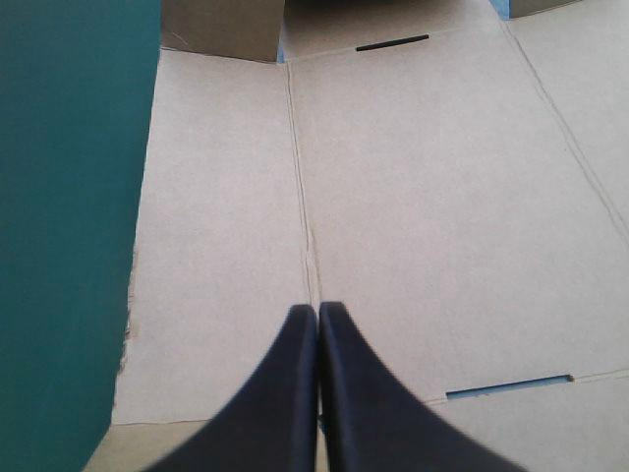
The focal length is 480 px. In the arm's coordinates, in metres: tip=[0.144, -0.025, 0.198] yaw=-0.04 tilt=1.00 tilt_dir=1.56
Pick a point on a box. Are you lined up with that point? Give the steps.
Box: at (413, 197)
Going straight down, the gripper lands at: (329, 449)
Error right in the picture ≈ 0.057 m
Error up in the picture ≈ 0.135 m
Picture right, in the arm's axes = (cos(yaw), sin(yaw)) = (cos(-0.04), sin(-0.04)) = (0.999, -0.040)
Picture up, in the arm's axes = (-sin(yaw), cos(yaw)) = (0.040, 0.999)
Move = error right × picture right + error up × picture up = 0.057 × (0.999, -0.040) + 0.135 × (0.040, 0.999) = (0.062, 0.133) m
Goal = tip + move = (0.144, -0.025) + (0.062, 0.133) = (0.206, 0.108) m
Length of the move = √(0.062² + 0.133²) = 0.147 m
Lined up (within 0.02 m)? 0.147 ≥ 0.02, so no
